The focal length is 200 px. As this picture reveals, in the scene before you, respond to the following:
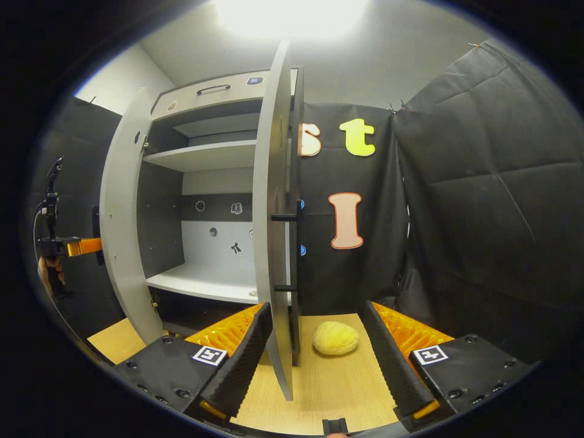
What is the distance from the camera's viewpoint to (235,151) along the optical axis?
1.734 ft

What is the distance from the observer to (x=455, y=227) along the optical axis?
49.1cm

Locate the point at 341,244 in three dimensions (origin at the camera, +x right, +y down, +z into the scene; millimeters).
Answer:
(247, 144, 948)

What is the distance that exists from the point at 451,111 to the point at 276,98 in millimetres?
712

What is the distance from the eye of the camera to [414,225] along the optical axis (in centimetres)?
81.9

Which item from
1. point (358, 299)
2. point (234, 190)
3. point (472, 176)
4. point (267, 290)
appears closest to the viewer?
point (267, 290)

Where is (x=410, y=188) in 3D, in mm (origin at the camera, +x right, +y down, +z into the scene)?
(582, -180, 832)

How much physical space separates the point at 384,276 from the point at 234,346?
100.3 centimetres

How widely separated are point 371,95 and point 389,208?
90.2 centimetres

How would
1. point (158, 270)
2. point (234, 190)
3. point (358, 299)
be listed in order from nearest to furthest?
1. point (158, 270)
2. point (234, 190)
3. point (358, 299)

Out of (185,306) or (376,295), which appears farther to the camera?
(376,295)

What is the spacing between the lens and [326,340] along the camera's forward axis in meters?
0.529

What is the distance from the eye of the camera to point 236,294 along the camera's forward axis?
1.667 ft

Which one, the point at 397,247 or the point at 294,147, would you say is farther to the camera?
the point at 397,247

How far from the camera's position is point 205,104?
47.9 cm

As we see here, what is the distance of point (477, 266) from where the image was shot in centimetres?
37.4

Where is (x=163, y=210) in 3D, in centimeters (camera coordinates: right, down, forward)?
(-48.6, -3.7, 62.0)

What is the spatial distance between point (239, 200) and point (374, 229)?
681 mm

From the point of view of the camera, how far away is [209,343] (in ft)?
0.265

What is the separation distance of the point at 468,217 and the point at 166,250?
1054mm

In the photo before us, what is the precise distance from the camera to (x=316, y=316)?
2.733 ft

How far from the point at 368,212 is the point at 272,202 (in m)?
0.846

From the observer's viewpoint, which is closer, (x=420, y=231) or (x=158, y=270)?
(x=158, y=270)
